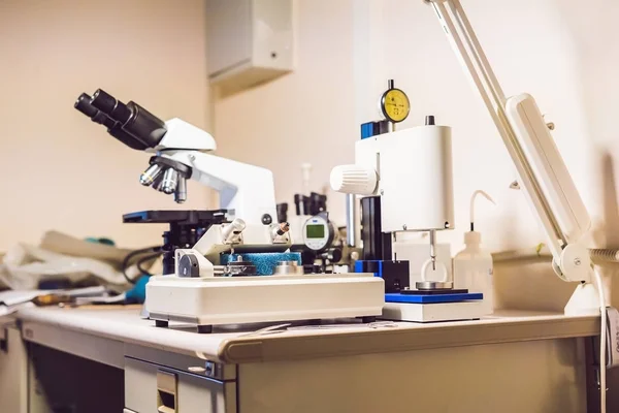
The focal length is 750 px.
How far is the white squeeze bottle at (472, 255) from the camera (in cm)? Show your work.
Opposite edges: (485, 192), (484, 313)
Physical size ~ 24.9 cm
Apparent size = sqrt((485 - 484)**2 + (313 - 192)**2) = 121 px
Depth = focal length * physical size / apparent size = 750 * 24.9 / 121 = 154.3 cm
